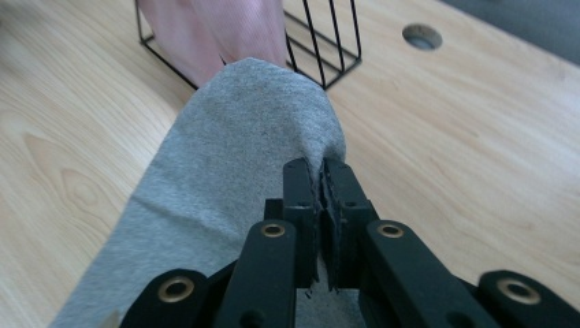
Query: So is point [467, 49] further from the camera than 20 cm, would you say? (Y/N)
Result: Y
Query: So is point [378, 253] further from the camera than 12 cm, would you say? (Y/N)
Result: N
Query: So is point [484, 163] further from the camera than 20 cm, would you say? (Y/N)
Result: Y
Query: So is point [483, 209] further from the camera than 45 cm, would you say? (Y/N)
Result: N
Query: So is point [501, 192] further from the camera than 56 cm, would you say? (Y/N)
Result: N
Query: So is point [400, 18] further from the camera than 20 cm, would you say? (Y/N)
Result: Y
